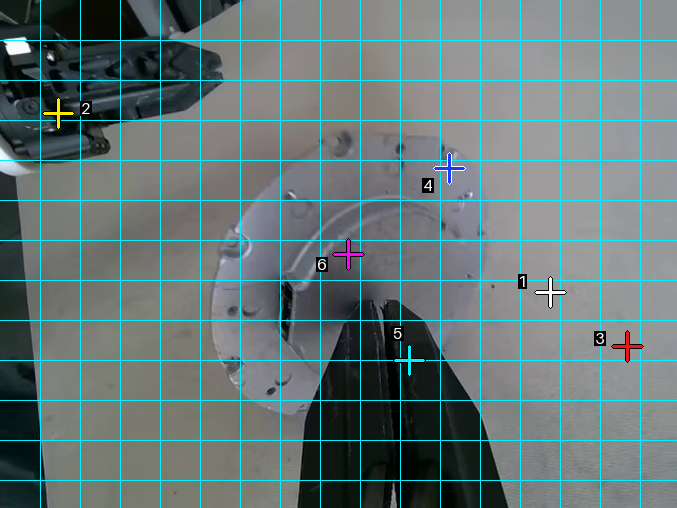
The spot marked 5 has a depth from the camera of 7.4 centimeters.
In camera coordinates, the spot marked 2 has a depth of 18.3 centimeters.
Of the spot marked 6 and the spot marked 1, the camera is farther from the spot marked 1.
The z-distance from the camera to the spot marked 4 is 10.9 centimeters.
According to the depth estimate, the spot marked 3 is 15.8 centimeters from the camera.
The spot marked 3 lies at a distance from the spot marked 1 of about 3.4 centimeters.
